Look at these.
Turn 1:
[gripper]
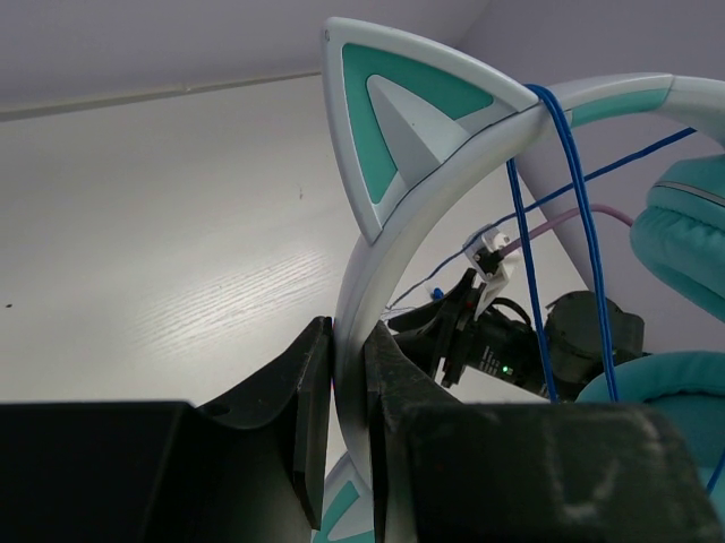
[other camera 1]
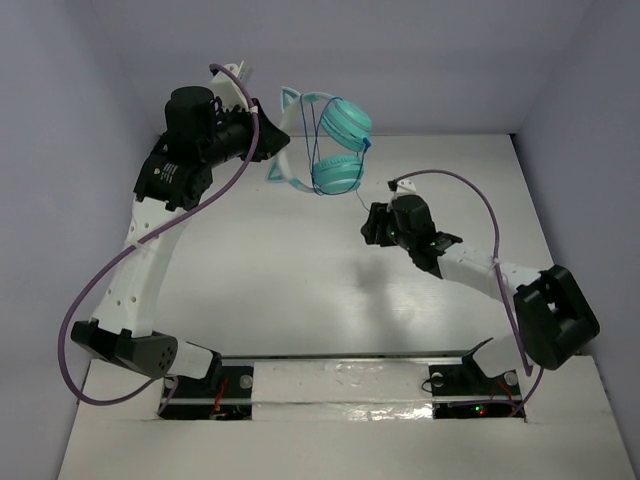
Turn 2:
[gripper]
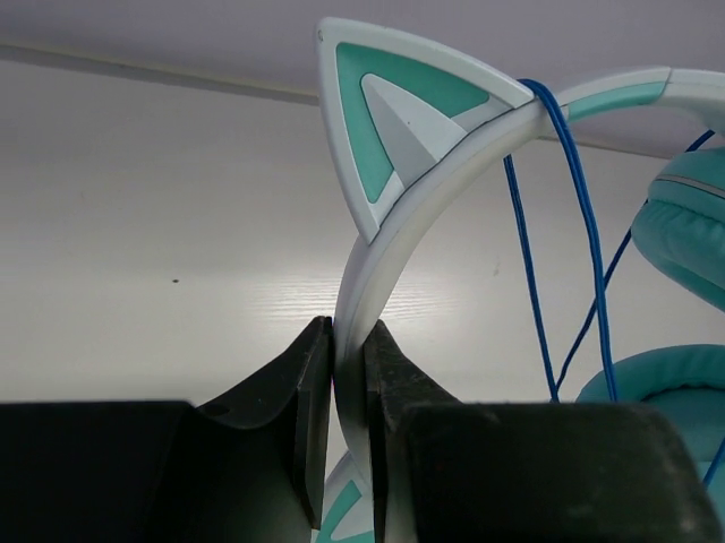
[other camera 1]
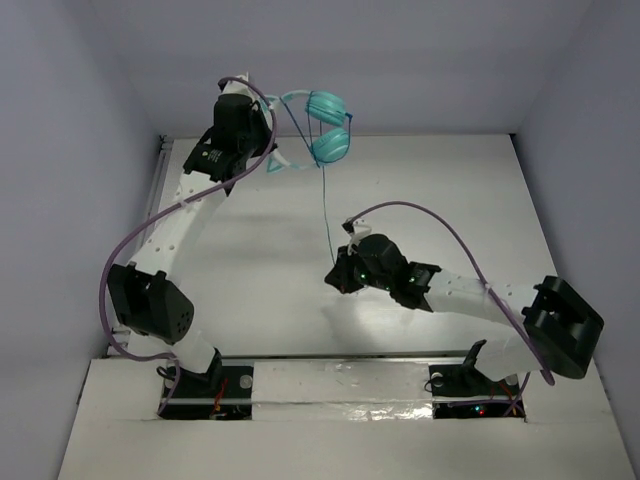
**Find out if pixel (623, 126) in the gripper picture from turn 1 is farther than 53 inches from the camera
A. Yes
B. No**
B.

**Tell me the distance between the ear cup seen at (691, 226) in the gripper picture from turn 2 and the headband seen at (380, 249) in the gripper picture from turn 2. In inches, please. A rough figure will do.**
4 inches

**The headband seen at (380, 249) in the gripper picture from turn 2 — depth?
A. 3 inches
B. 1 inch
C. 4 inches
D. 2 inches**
C.

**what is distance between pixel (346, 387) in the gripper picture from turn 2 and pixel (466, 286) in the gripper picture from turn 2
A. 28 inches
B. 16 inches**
B.

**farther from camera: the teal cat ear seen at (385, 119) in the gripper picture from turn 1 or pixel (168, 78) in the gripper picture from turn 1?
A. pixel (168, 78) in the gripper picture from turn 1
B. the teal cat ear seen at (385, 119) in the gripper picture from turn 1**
A.

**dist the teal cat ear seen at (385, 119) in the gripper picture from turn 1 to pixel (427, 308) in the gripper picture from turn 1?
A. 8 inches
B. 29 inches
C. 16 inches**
C.

